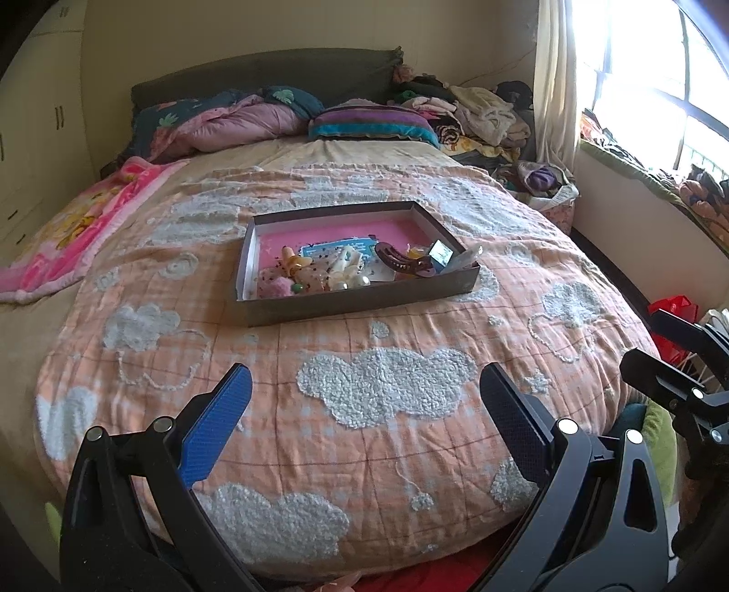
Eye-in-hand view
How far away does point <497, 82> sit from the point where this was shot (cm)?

162.8 cm

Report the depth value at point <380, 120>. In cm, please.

113.8 cm

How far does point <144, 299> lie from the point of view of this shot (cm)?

32.5 cm

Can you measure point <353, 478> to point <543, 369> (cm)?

23.9 cm

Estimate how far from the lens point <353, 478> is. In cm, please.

19.6 cm

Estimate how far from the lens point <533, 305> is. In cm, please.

35.1 cm

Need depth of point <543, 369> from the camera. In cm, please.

27.0 cm

